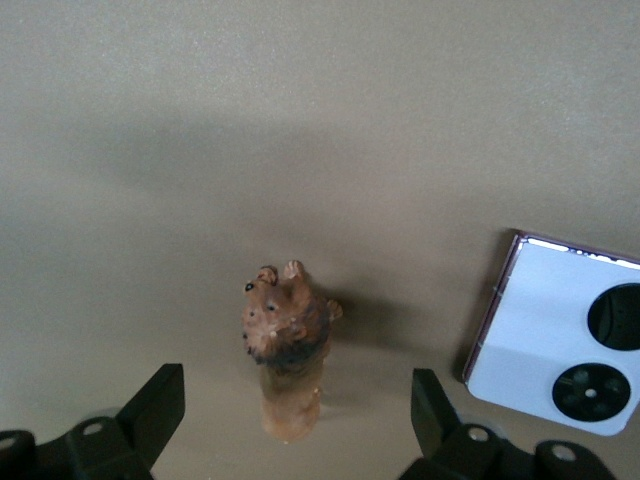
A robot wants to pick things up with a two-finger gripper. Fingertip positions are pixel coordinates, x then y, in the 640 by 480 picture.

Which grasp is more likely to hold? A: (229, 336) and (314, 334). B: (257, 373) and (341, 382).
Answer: B

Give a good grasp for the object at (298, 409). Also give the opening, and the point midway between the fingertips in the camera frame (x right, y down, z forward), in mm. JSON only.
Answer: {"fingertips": [[224, 341], [382, 354]], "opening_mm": 76, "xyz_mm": [-11, 49, 182]}

